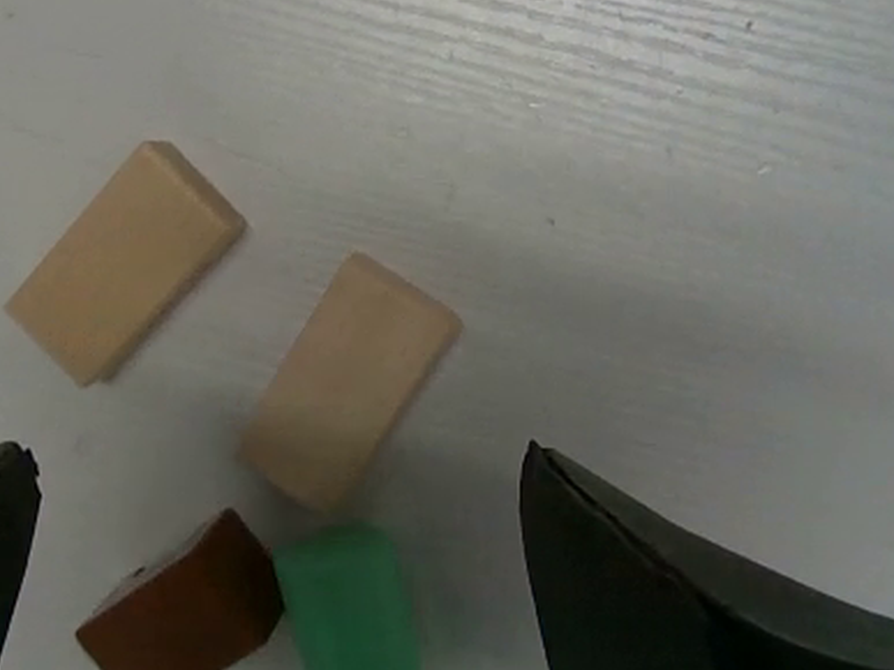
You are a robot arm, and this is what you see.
Reading the objects left to right like words in a sentence, does the green block seen at 347,604 come after or before the dark brown block seen at 204,608?
After.
Suppose a hand passes sideways just in front of the lens, blocking the green block seen at 347,604 earlier than the dark brown block seen at 204,608. From which side, left or right, did it enter?
Right.
